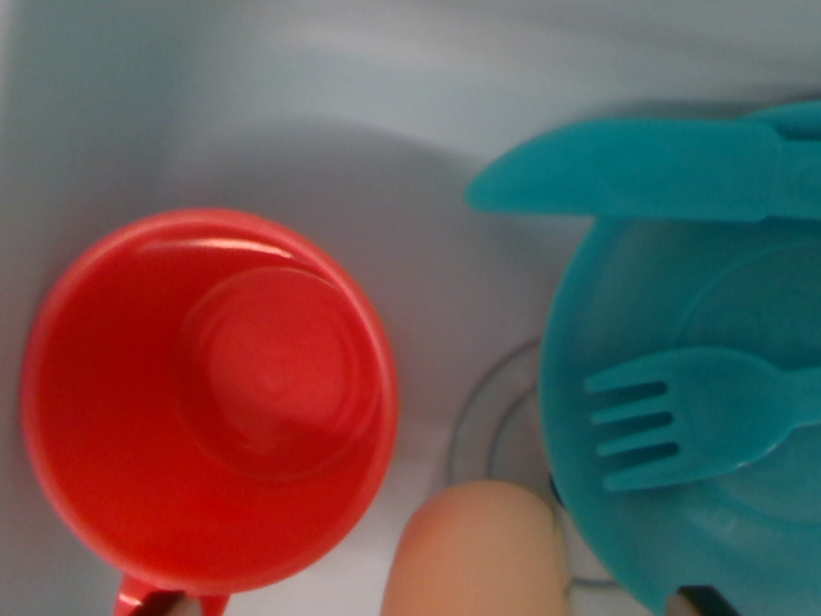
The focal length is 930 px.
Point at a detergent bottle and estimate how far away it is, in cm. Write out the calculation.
Pixel: (472, 566)
Edge pixels: (392, 565), (565, 565)
Size in the image = 565 - 392 = 173 px
Actual size ≈ 2.8 cm
Distance from the camera = focal length × actual size / size in the image = 930 × 2.8 / 173 = 15.1 cm
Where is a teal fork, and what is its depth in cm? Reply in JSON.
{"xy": [705, 420], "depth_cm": 16.9}
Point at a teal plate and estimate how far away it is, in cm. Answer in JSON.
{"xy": [766, 543], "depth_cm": 17.1}
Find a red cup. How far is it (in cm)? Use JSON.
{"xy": [212, 397], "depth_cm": 18.4}
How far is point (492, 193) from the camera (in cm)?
16.6
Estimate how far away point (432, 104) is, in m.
0.180
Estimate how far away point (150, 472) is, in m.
0.162
